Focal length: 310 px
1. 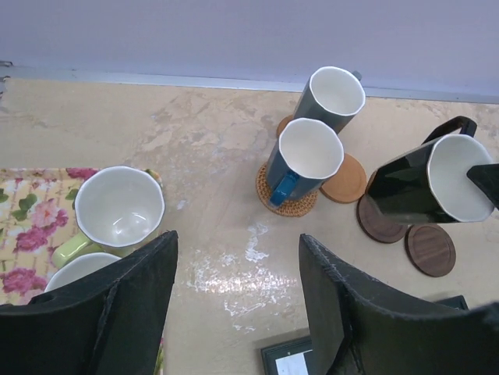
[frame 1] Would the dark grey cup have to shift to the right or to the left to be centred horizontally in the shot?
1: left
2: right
1
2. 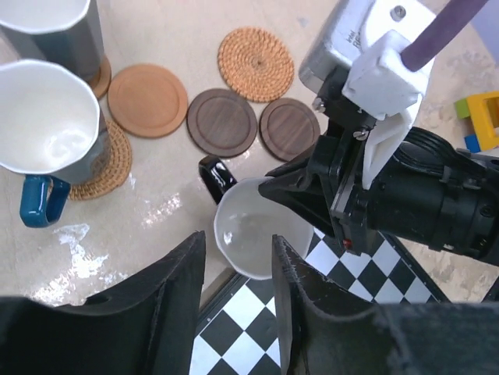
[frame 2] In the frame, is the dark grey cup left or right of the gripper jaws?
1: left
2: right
1
